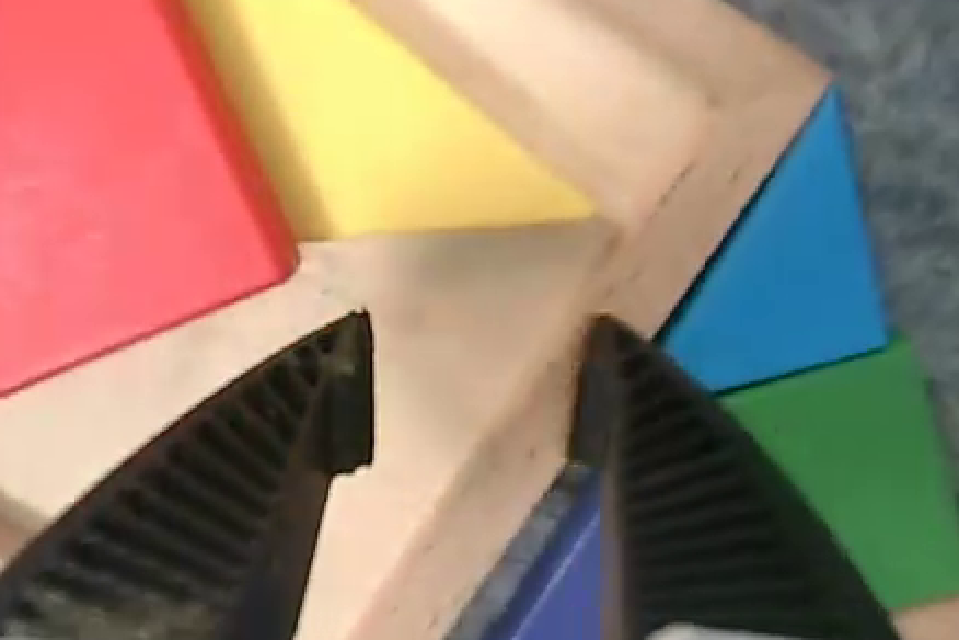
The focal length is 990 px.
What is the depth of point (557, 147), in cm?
12.4
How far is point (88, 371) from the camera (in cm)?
13.8
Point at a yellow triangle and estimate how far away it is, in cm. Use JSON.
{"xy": [373, 147], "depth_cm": 12.5}
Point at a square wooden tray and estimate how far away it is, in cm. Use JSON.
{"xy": [660, 99], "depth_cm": 12.1}
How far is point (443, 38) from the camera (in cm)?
12.3
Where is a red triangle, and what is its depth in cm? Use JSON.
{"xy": [71, 202], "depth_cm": 12.5}
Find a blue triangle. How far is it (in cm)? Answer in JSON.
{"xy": [787, 296], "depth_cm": 12.5}
